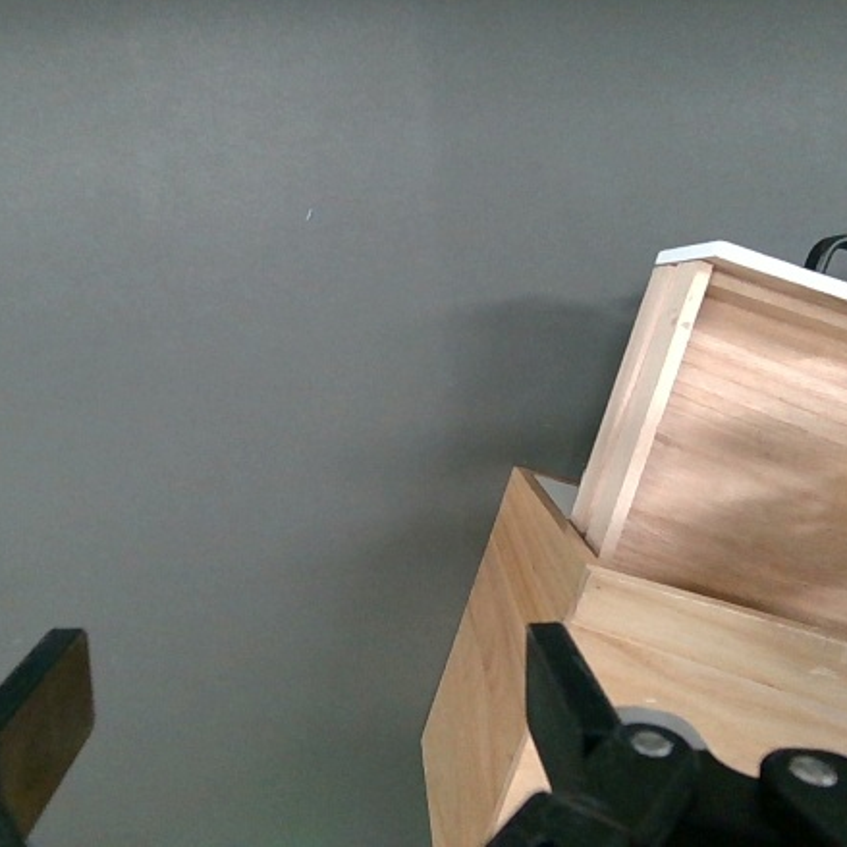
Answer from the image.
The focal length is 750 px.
the drawer at [778, 481] distance from fingertips: 17 inches
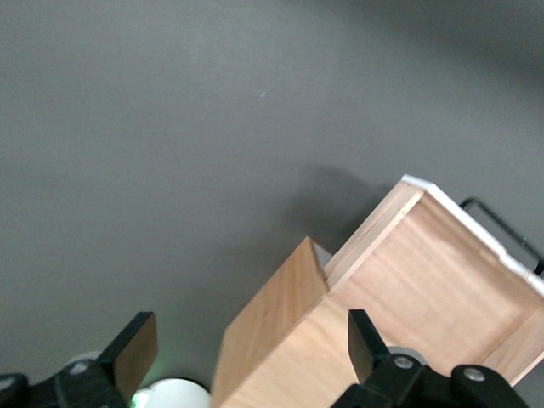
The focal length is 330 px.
the drawer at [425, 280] distance from fingertips: 16 inches
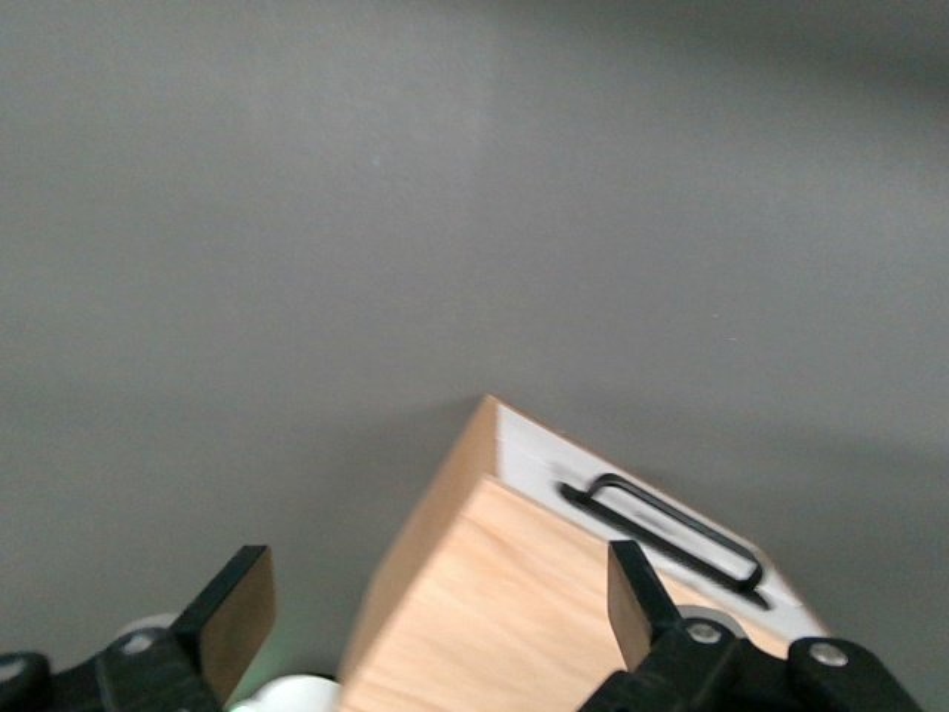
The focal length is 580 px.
the handle at [681, 516] distance from fingertips: 13 inches
